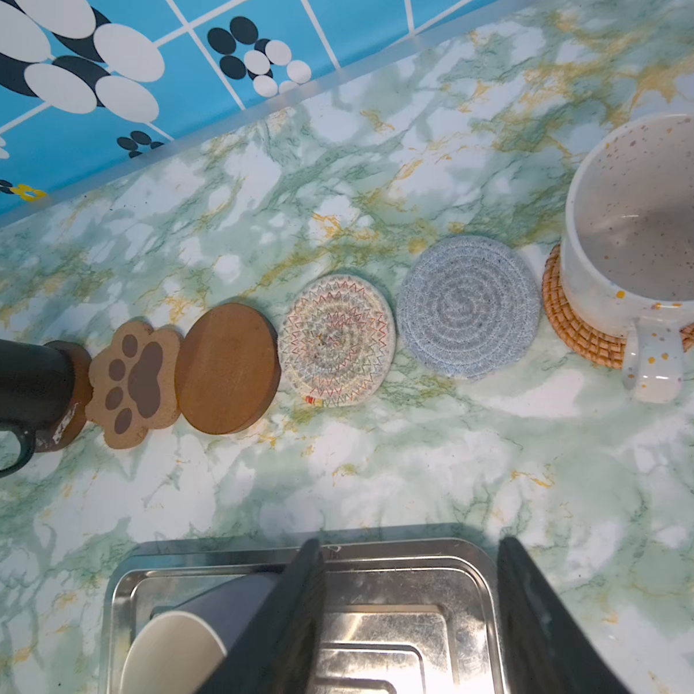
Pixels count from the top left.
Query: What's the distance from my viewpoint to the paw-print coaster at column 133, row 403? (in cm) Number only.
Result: 37.5
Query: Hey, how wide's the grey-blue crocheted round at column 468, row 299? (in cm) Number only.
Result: 10.5
